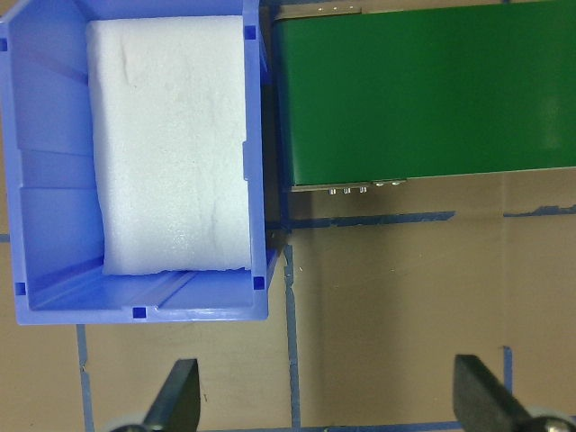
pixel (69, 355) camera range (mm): 467
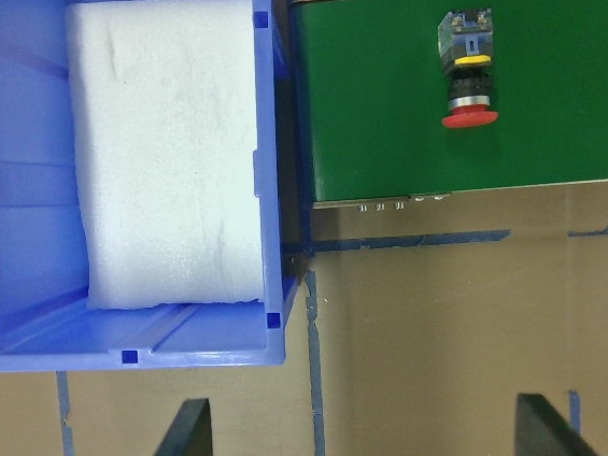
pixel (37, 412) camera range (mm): 474
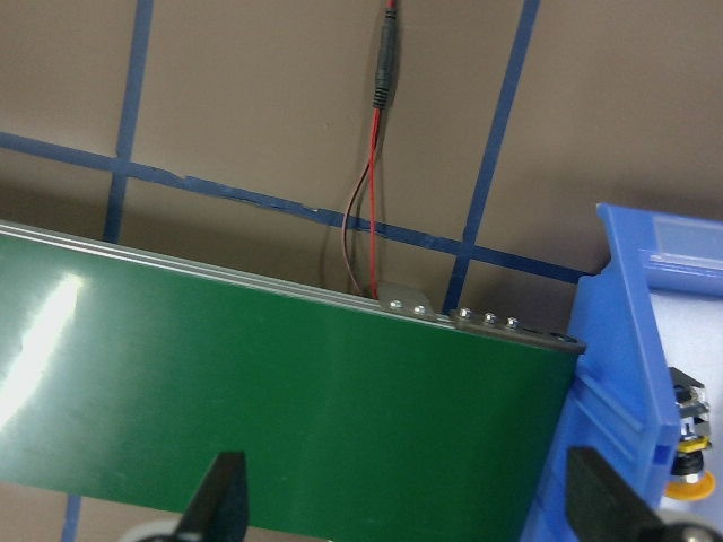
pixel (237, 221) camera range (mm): 354
